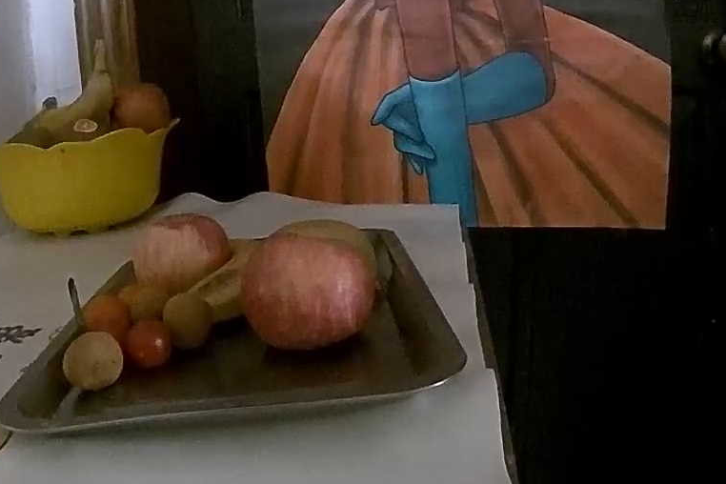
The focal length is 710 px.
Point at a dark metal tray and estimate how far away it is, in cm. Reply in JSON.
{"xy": [406, 350], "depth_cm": 33.7}
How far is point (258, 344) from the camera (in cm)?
37.5
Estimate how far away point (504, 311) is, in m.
1.012
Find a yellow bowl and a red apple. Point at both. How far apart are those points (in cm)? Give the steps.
Yellow bowl: pixel (72, 186), depth ≈ 65.5 cm
Red apple: pixel (306, 290), depth ≈ 32.7 cm
Offset across the image ≈ 23.9 cm
Depth offset = 65.5 - 32.7 = 32.8 cm
Straight-line distance = sqrt(offset across the image^2 + depth offset^2) = sqrt(23.9^2 + 32.8^2) = 40.6 cm
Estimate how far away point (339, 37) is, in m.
0.926
